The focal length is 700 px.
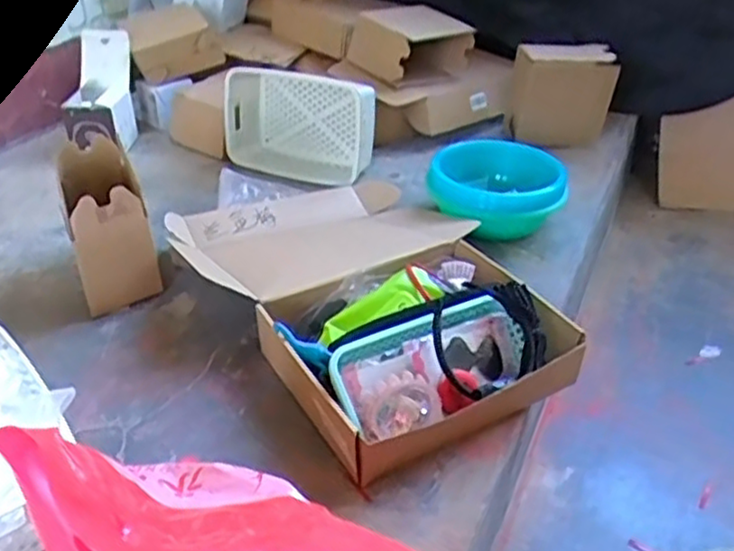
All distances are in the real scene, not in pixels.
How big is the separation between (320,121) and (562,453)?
0.830 m

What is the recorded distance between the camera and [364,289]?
101.7 centimetres

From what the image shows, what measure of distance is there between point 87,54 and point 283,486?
1.314 meters

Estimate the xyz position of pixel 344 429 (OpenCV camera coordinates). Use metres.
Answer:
(-0.024, 0.165, 0.751)

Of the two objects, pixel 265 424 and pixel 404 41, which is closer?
pixel 265 424

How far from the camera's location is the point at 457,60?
5.825ft

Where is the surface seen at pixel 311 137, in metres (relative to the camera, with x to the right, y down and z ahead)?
(-0.120, -0.296, 1.510)

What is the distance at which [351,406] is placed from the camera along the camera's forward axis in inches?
29.99

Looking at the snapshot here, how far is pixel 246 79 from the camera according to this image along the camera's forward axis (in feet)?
4.911

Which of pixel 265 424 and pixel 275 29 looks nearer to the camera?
pixel 265 424

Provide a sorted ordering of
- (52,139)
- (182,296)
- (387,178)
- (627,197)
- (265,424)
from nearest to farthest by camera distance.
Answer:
1. (265,424)
2. (182,296)
3. (387,178)
4. (52,139)
5. (627,197)

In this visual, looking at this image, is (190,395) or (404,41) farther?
(404,41)

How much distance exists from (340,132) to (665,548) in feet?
3.156

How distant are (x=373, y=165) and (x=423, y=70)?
19.85 inches

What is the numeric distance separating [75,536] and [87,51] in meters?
1.437

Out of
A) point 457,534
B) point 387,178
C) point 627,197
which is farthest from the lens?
point 627,197

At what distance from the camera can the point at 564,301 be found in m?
1.188

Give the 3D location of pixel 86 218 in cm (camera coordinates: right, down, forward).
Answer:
(-37.9, -7.7, 94.7)

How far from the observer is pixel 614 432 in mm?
1106

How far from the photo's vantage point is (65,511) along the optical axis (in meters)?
0.405

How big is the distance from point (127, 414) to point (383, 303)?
34.7 cm

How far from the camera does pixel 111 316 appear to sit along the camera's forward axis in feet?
3.355

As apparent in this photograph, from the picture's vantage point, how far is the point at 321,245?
1.227 metres
